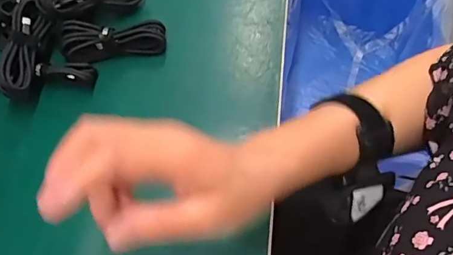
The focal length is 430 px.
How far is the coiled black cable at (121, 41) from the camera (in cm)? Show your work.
Endpoints: (59, 41), (166, 41)
Real span: about 11.7 cm
Span in pixels = 166 - 59 = 107 px
Depth = focal length * real span / span in pixels = 430 * 11.7 / 107 = 47.0 cm
